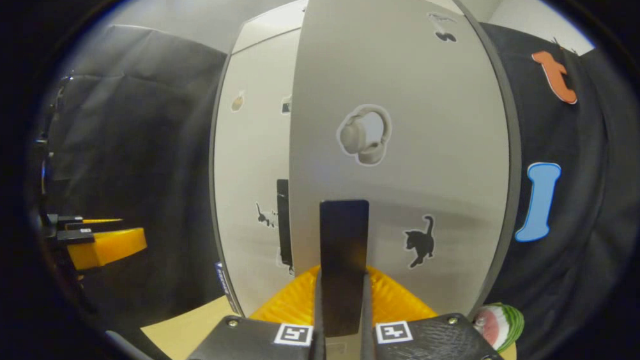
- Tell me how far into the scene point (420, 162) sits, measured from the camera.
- 0.144 m
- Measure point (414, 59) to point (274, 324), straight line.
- 0.225 m
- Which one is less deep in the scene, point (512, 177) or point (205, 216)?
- Point (512, 177)
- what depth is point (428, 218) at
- 0.147 m
